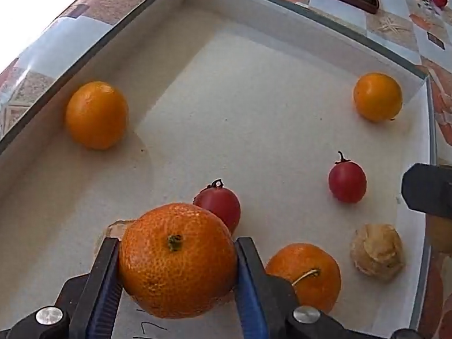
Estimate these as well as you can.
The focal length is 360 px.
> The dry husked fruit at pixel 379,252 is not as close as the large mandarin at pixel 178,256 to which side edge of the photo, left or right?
Left
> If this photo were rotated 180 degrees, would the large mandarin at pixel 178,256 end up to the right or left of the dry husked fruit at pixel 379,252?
Right
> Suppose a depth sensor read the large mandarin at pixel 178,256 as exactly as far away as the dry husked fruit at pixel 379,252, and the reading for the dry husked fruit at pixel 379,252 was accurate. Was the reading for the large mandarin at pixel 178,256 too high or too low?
Too high
